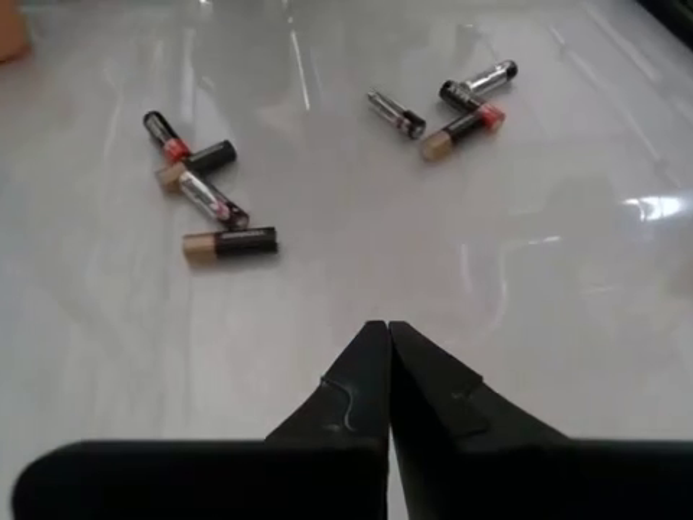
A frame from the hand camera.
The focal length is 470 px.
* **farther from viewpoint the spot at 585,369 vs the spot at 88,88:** The spot at 88,88.
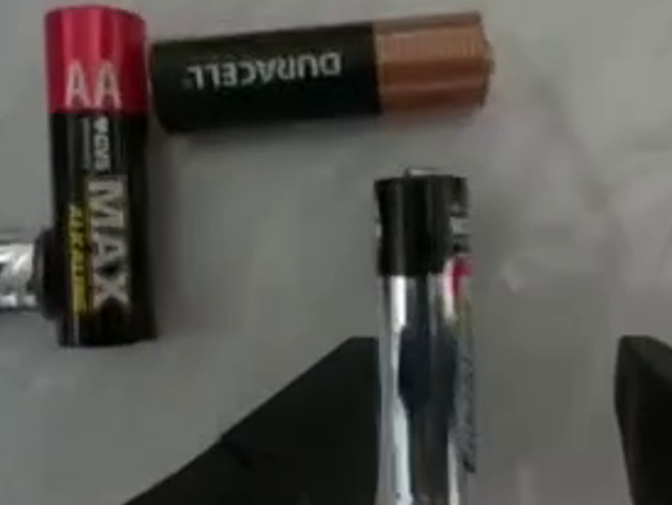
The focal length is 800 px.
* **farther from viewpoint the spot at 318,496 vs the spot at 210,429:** The spot at 210,429.
